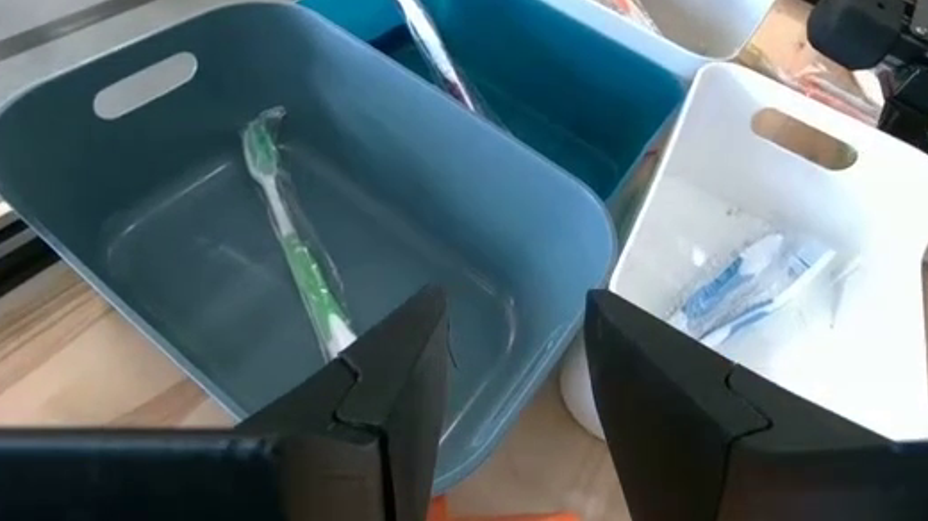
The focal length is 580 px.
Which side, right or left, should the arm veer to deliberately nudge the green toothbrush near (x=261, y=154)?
Left.

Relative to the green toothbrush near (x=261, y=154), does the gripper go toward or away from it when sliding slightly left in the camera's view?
Toward.

